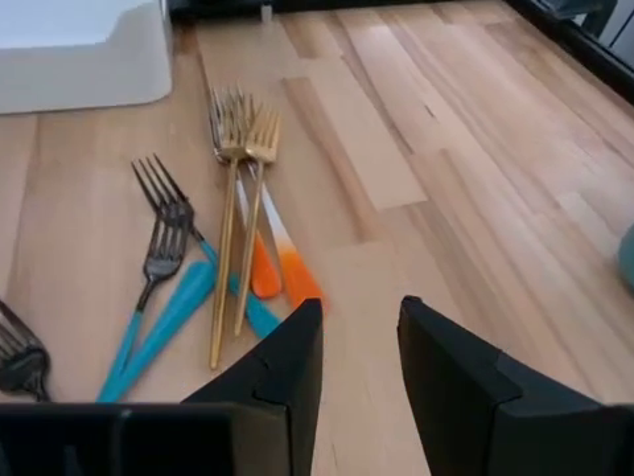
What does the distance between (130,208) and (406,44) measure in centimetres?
33.4

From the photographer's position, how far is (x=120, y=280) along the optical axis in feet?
0.840

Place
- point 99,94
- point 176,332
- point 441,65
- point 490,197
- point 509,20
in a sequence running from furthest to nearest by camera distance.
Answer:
1. point 509,20
2. point 441,65
3. point 99,94
4. point 490,197
5. point 176,332

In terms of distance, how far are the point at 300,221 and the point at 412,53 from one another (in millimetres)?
262

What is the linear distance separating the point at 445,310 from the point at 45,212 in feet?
0.874

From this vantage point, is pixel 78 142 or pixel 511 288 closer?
pixel 511 288

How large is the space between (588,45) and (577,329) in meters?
0.345

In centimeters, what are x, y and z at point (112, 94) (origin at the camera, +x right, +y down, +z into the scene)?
(-16.6, -11.6, 35.1)

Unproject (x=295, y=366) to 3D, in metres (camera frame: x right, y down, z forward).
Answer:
(-0.003, 0.021, 0.069)

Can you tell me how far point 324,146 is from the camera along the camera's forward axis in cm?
34.4

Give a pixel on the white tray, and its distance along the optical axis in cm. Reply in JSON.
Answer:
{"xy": [37, 53], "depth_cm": 31.0}

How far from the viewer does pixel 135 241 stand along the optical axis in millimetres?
275

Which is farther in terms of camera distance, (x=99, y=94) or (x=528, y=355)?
(x=99, y=94)

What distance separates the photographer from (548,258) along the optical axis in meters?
0.283

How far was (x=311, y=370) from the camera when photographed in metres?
0.074

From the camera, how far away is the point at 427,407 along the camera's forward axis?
0.085 m

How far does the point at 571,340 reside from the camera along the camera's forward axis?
0.245m

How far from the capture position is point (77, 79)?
333 mm
